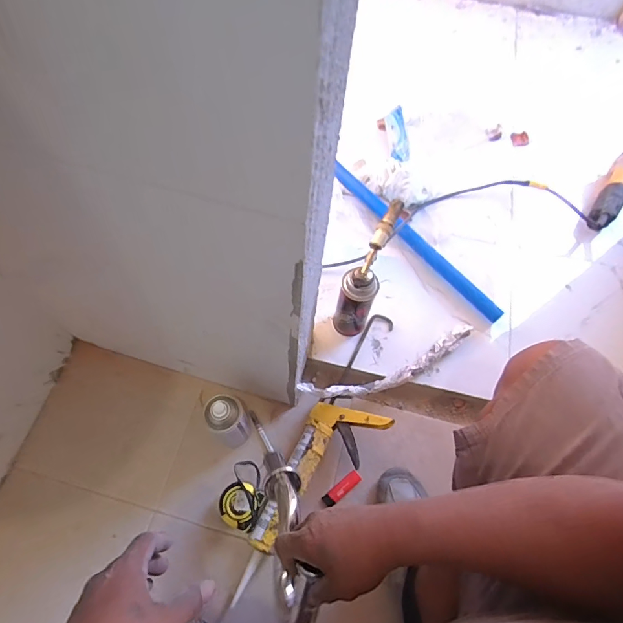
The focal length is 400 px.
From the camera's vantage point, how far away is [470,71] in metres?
1.20

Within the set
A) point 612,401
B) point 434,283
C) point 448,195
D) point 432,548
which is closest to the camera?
point 432,548

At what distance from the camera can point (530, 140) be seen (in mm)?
1139

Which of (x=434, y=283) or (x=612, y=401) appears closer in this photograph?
(x=612, y=401)

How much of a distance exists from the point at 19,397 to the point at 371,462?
0.65 metres

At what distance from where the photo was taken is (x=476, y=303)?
88.1 centimetres

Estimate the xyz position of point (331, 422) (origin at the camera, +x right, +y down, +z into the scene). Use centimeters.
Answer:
(3.7, 20.7, 74.8)

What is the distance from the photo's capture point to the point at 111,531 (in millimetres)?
689

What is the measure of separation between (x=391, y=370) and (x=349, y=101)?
0.75m

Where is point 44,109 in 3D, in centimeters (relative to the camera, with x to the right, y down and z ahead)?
(-35.7, -26.9, 53.6)

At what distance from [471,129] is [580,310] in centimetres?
57.3

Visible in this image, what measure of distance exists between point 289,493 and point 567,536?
0.35 m

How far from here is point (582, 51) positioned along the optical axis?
1306mm

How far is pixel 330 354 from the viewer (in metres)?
0.83

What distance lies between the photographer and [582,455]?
412 millimetres

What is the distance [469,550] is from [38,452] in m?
0.76

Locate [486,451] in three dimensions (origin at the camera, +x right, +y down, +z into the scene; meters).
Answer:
(0.207, 0.166, 0.480)

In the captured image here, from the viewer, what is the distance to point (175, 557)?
69.0 cm

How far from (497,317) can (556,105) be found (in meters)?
0.74

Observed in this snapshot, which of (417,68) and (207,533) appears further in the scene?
(417,68)

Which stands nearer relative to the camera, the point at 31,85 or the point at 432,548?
the point at 432,548

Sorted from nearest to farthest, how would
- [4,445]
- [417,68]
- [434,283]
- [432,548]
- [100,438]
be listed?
[432,548], [4,445], [100,438], [434,283], [417,68]

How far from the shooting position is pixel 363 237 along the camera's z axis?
3.031ft
